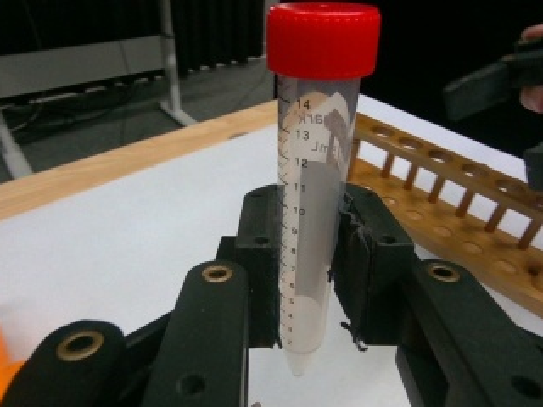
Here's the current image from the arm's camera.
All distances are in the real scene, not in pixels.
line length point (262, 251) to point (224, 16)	255.1 centimeters.
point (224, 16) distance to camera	231.5 centimeters.
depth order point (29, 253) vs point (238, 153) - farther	Point (238, 153).
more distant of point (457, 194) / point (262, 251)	Point (457, 194).
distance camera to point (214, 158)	45.6 centimeters.
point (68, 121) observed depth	179.6 centimeters.
